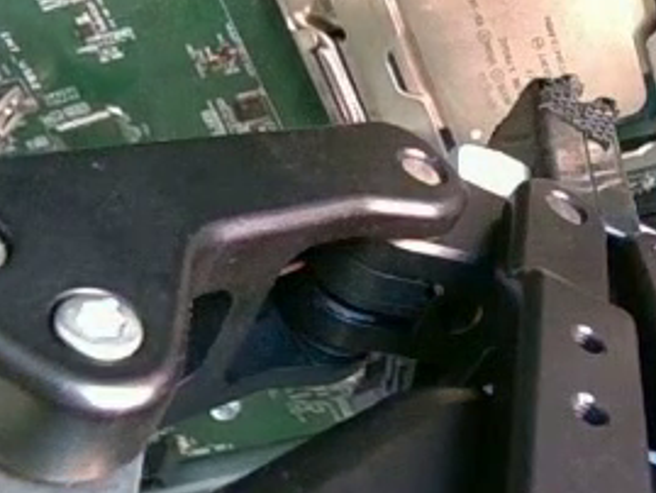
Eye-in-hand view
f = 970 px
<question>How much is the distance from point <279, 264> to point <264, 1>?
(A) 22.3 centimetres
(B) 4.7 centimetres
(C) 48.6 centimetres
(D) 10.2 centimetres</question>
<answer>(D)</answer>
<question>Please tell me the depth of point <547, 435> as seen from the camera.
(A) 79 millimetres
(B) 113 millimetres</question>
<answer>(A)</answer>
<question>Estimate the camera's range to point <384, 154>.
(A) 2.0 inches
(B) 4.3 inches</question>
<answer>(B)</answer>
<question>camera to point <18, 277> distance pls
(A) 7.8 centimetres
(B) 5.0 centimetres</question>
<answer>(A)</answer>
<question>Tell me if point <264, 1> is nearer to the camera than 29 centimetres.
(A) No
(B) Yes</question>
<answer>(B)</answer>
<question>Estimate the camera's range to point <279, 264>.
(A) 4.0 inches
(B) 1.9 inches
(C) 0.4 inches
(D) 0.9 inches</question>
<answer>(A)</answer>
